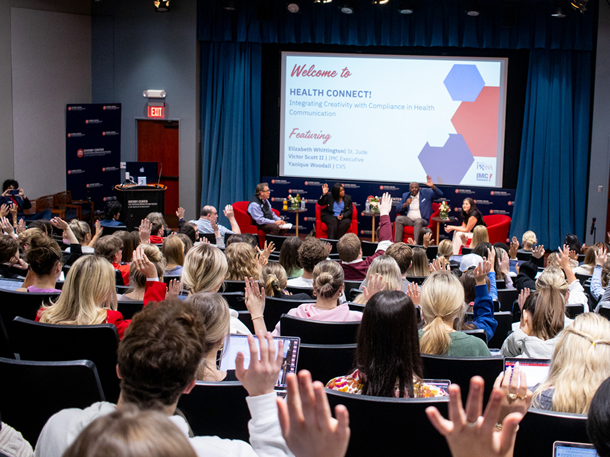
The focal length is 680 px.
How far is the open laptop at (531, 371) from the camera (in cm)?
268.2
